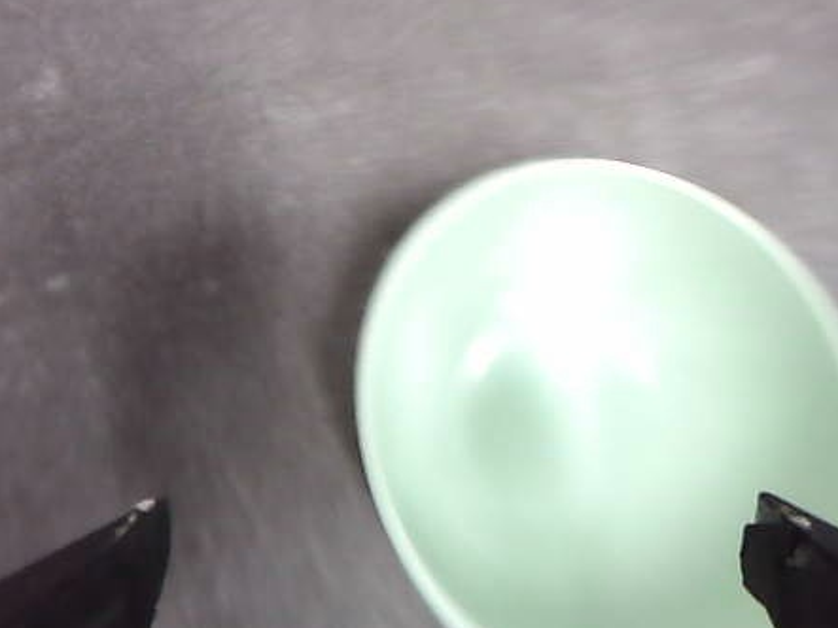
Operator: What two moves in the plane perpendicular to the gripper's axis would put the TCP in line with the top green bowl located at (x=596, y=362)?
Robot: right: 4.2cm and down: 2.5cm
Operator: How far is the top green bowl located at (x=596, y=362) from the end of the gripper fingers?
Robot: around 14.5cm
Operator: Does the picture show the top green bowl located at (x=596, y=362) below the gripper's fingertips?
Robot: no
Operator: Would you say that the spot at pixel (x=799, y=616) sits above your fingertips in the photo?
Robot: no
